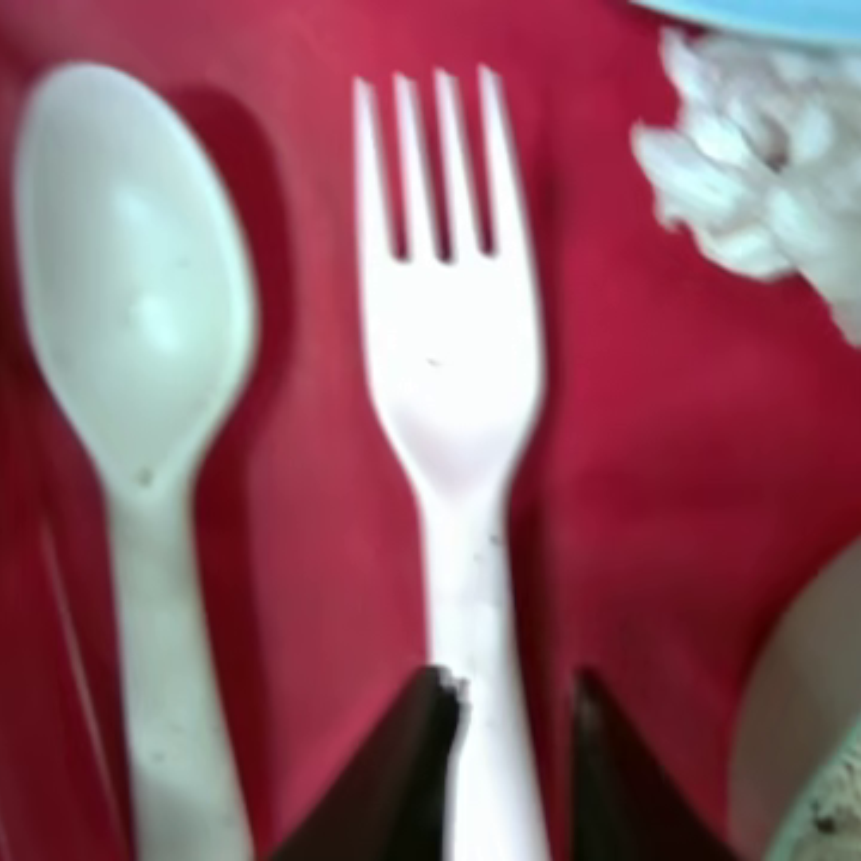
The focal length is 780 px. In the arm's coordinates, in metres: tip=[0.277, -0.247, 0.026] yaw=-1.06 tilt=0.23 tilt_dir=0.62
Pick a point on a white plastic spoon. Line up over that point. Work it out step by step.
White plastic spoon: pixel (132, 247)
Spot straight below the gripper: (510, 625)
Offset right in the picture ≈ -0.052 m
Offset up in the picture ≈ 0.055 m
Picture right, in the arm's axes = (cos(yaw), sin(yaw)) = (cos(-1.06), sin(-1.06)) = (0.489, -0.872)
Picture up, in the arm's axes = (-sin(yaw), cos(yaw)) = (0.872, 0.489)
Move = offset right × picture right + offset up × picture up = -0.052 × (0.489, -0.872) + 0.055 × (0.872, 0.489) = (0.023, 0.072) m
Goal = tip + move = (0.277, -0.247) + (0.023, 0.072) = (0.300, -0.175) m
Distance to move = √(0.023² + 0.072²) = 0.076 m
Lined up before moving (within 0.02 m)? 0.076 ≥ 0.02, so no
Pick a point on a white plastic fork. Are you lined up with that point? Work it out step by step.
White plastic fork: pixel (450, 302)
Spot straight below the gripper: (510, 625)
Offset right in the picture ≈ -0.009 m
Offset up in the picture ≈ 0.047 m
Picture right, in the arm's axes = (cos(yaw), sin(yaw)) = (cos(-1.06), sin(-1.06)) = (0.489, -0.872)
Picture up, in the arm's axes = (-sin(yaw), cos(yaw)) = (0.872, 0.489)
Move = offset right × picture right + offset up × picture up = -0.009 × (0.489, -0.872) + 0.047 × (0.872, 0.489) = (0.037, 0.031) m
Goal = tip + move = (0.277, -0.247) + (0.037, 0.031) = (0.314, -0.216) m
Distance to move = √(0.037² + 0.031²) = 0.048 m
Lined up (within 0.02 m)? 0.048 ≥ 0.02, so no
